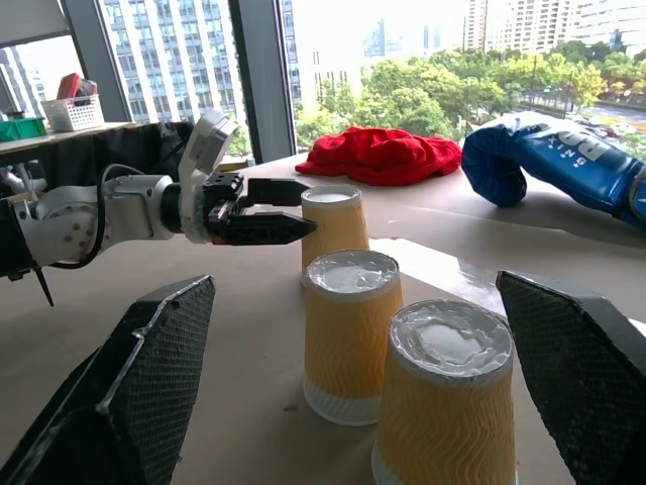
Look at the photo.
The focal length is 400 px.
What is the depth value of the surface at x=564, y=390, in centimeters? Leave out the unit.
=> 7.5
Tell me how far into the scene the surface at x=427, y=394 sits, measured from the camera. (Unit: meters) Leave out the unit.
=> 0.164
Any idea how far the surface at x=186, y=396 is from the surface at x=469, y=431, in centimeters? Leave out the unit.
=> 12.6
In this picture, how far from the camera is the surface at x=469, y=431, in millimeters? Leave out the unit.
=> 161
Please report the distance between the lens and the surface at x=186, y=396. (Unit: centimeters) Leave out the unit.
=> 8.2
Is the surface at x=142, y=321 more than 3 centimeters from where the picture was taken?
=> yep
